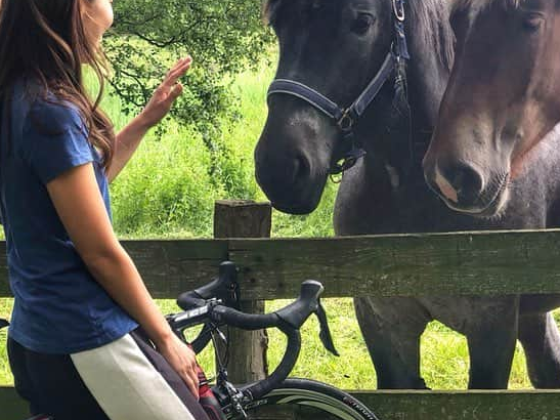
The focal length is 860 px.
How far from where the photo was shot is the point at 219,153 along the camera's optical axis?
297 inches

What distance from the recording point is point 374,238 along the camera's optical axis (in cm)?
265

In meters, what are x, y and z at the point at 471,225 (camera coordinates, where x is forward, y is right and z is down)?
(3.17, 0.69, 0.06)

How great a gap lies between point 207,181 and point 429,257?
663 cm

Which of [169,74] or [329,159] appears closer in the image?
[169,74]

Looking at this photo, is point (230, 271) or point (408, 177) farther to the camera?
point (408, 177)

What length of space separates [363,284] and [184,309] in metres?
0.66

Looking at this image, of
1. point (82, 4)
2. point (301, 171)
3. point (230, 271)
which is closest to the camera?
point (82, 4)

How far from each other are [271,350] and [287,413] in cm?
297

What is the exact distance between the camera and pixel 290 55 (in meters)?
2.93

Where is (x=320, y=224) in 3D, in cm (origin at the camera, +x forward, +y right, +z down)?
(855, 40, 14)

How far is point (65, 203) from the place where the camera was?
169 centimetres

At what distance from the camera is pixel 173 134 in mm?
11905

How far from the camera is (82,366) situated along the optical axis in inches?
69.7

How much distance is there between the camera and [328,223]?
8614mm

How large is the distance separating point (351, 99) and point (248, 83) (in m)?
10.9

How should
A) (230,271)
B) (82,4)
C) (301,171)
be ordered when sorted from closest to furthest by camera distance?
(82,4) → (230,271) → (301,171)

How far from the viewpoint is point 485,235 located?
267 centimetres

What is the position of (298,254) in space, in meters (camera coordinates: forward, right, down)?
(2.64, 0.06, 0.13)

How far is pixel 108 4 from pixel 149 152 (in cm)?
870

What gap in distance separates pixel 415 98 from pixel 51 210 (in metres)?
1.76

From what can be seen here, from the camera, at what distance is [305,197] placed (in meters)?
2.85
